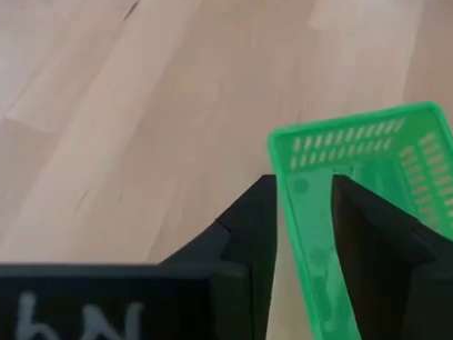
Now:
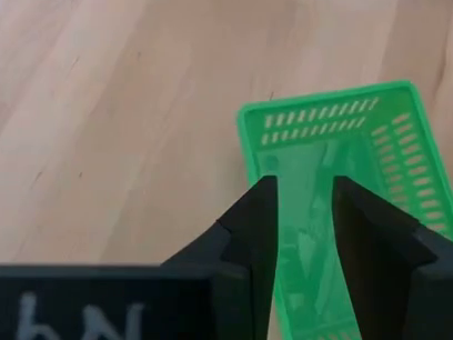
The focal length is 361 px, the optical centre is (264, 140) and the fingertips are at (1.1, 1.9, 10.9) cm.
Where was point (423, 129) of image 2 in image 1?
[451, 149]
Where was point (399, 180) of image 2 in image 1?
[429, 200]
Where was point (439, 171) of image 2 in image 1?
out of view
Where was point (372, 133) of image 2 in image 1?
[399, 154]
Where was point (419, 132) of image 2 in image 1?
[446, 152]
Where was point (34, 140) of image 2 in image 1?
[79, 165]
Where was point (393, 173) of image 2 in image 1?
[422, 194]
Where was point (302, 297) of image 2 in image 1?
[334, 324]
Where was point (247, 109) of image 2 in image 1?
[276, 134]
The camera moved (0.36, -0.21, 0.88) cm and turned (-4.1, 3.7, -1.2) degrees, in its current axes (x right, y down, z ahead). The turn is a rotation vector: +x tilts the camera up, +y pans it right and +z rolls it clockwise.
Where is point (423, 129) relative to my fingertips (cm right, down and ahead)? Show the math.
In image 1: (451, 149)
Lens distortion: small
With the camera's turn undone = (451, 149) rotated by (4.1, -3.7, 1.2) degrees = (422, 127)
Shift in y = 127 - 129 = -2 px, too small to triangulate
Depth: about 20.8 cm
Right of the camera = (x - centre x) * depth / focal length = (423 - 264) * 20.8 / 361 = 9.2 cm
Down from the camera = (y - centre y) * depth / focal length = (129 - 140) * 20.8 / 361 = -0.6 cm
Offset = (right, down, depth) - fingertips = (9.2, -0.6, 20.8) - (1.1, 1.9, 10.9) = (8.1, -2.5, 9.9) cm
If I closed now, would that point be between the fingertips? no
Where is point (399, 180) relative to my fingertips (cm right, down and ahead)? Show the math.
In image 1: (429, 200)
Lens distortion: small
With the camera's turn undone = (429, 200) rotated by (4.1, -3.7, 1.2) degrees = (399, 176)
Shift in y = 176 - 180 = -4 px, too small to triangulate
Depth: about 24.1 cm
Right of the camera = (x - centre x) * depth / focal length = (399 - 264) * 24.1 / 361 = 9.0 cm
Down from the camera = (y - centre y) * depth / focal length = (180 - 140) * 24.1 / 361 = 2.7 cm
Offset = (right, down, depth) - fingertips = (9.0, 2.7, 24.1) - (1.1, 1.9, 10.9) = (7.9, 0.8, 13.2) cm
If I closed now, would that point be between the fingertips? no
